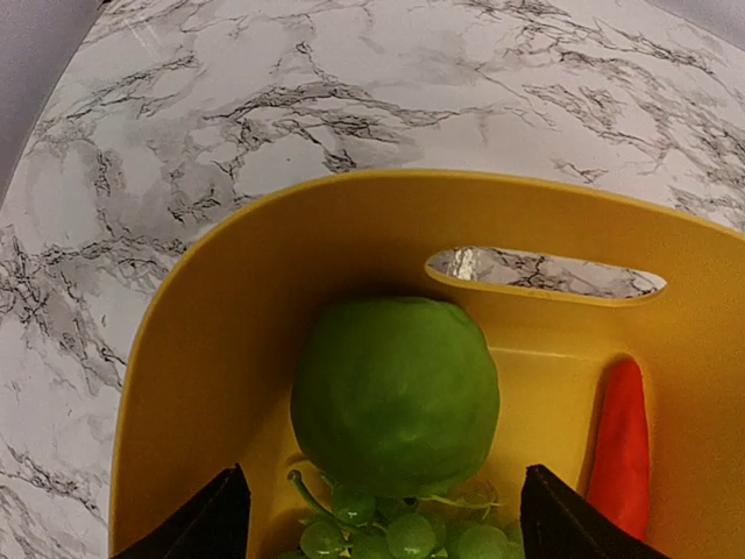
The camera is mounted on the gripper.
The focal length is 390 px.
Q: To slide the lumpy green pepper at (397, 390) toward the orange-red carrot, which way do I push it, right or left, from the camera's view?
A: right
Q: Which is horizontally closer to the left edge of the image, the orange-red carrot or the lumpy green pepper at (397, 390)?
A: the lumpy green pepper
